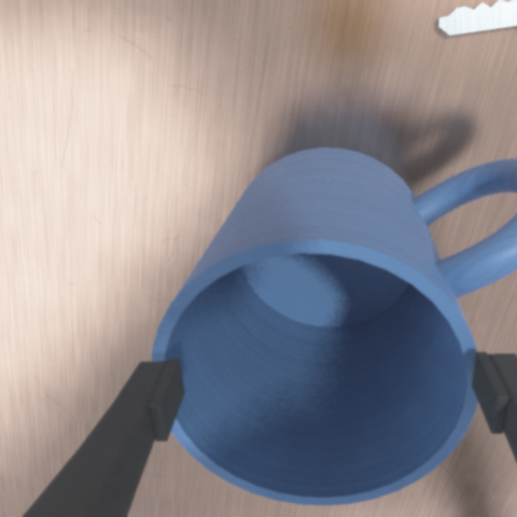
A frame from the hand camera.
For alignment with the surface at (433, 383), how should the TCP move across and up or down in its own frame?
3.0 centimetres to the right / 2.3 centimetres down
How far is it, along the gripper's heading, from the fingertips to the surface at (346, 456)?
1.7 centimetres
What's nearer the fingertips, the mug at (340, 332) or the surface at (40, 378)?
the mug at (340, 332)
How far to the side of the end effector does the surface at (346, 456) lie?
0.5 centimetres to the right
